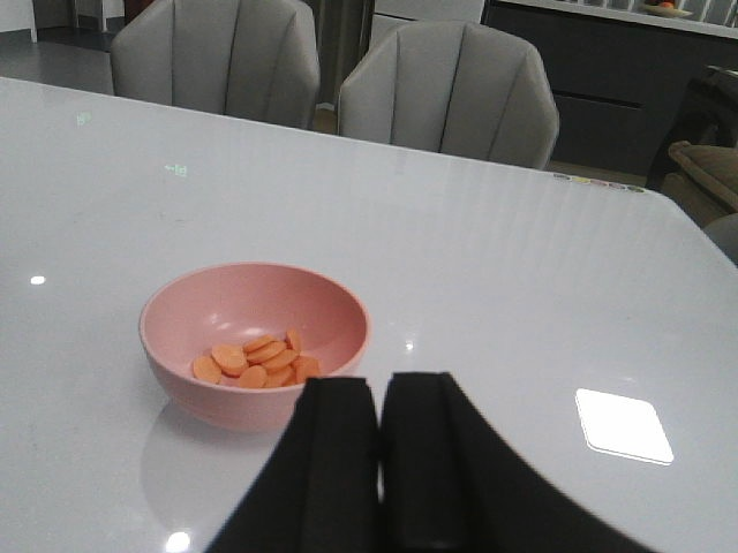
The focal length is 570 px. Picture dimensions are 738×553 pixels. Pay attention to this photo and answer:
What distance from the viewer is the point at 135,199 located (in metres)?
0.600

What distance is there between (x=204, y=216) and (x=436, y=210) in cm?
27.2

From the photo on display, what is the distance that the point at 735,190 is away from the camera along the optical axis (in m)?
1.280

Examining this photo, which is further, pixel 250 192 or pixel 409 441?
pixel 250 192

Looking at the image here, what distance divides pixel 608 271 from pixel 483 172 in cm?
28.8

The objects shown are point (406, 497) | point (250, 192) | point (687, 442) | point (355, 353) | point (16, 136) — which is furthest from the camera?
point (16, 136)

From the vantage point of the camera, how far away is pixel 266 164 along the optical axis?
749mm

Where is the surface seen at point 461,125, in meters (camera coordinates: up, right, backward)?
(0.307, 0.212, -1.260)

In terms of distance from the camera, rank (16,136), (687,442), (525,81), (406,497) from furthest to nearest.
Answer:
(525,81) > (16,136) > (687,442) > (406,497)

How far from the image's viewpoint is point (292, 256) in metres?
0.540

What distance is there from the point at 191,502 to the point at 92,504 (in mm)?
48

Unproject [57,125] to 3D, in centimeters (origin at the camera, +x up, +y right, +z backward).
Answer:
(18.7, -41.6, -77.2)

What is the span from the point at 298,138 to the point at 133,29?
0.629m

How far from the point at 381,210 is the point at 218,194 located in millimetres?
187

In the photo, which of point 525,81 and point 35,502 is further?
point 525,81

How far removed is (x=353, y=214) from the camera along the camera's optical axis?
0.642 meters

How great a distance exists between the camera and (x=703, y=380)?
454mm

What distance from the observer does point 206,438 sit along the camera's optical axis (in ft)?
1.086

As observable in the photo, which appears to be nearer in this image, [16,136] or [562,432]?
[562,432]

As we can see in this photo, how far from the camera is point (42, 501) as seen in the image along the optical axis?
283mm

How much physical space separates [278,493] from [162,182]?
625 millimetres

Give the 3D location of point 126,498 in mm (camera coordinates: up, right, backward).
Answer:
(-119, -122, -291)

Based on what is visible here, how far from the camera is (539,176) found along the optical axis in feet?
2.792
